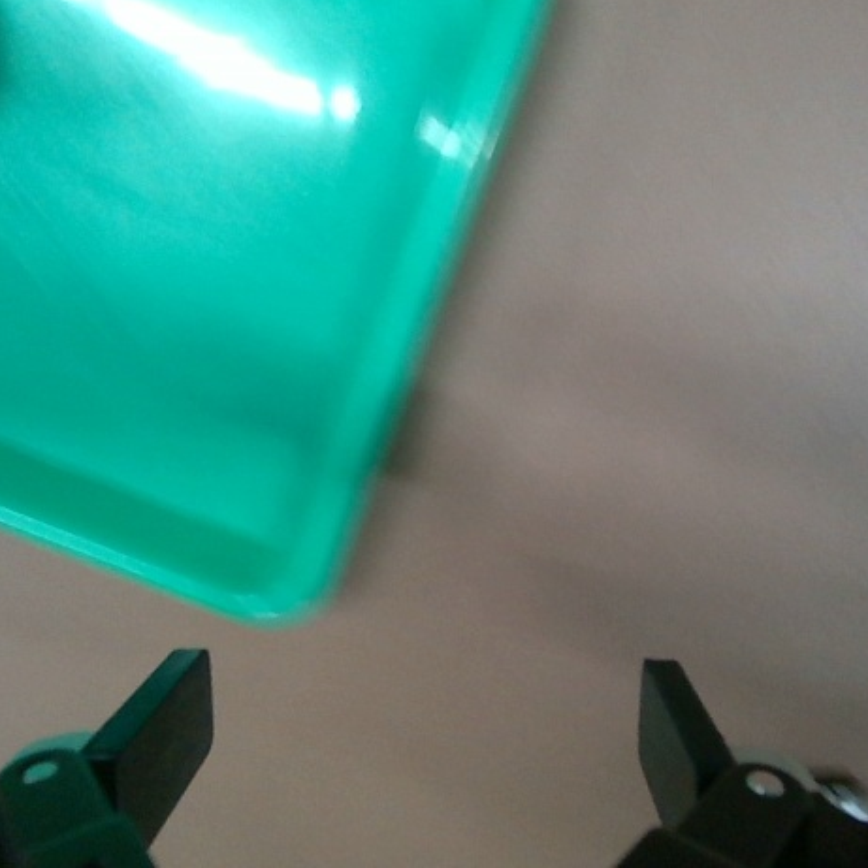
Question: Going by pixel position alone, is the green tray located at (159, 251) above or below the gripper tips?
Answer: above

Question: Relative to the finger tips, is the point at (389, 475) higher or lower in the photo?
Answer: higher

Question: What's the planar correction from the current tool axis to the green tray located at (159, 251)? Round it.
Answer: left 10 cm, up 11 cm

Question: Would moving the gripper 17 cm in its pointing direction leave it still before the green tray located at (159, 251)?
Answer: nope

